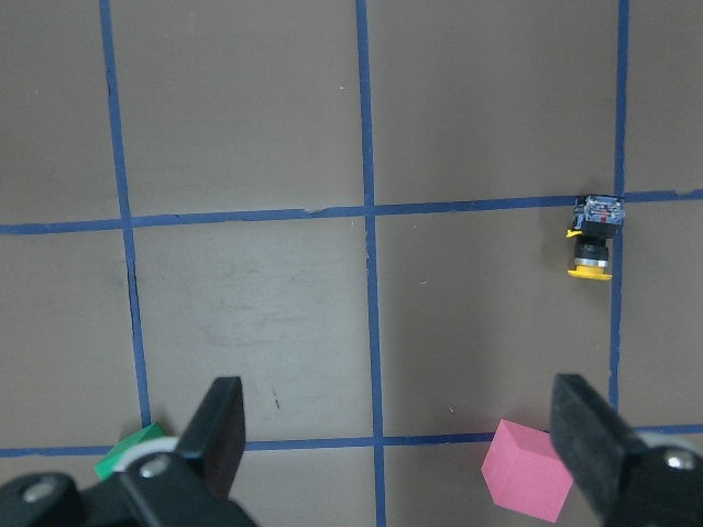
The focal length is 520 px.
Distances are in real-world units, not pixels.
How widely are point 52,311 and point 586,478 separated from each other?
53.0cm

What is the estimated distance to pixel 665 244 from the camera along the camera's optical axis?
0.489 metres

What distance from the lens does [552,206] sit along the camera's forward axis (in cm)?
48.6

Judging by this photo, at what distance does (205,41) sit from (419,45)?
197mm

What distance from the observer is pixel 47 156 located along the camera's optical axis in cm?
49.2

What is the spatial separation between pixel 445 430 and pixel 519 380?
0.091 meters

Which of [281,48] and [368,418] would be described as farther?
[368,418]

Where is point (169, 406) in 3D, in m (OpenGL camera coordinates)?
(-0.185, -0.146, -0.527)

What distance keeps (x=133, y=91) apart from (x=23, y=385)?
0.317 metres

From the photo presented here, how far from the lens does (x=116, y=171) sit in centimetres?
49.3

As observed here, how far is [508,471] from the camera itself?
46.7 cm

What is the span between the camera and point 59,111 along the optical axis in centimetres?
48.6

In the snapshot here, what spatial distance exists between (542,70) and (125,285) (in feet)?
1.462

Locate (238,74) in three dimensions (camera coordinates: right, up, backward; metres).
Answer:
(-0.105, 0.175, -0.476)

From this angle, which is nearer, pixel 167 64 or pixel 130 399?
pixel 167 64

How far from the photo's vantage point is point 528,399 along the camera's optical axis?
20.27 inches

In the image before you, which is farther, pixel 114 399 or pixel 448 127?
pixel 114 399

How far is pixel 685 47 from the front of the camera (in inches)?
18.14

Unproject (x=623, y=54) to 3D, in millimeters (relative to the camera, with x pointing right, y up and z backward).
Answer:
(248, 191, -463)

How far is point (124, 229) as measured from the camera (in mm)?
501
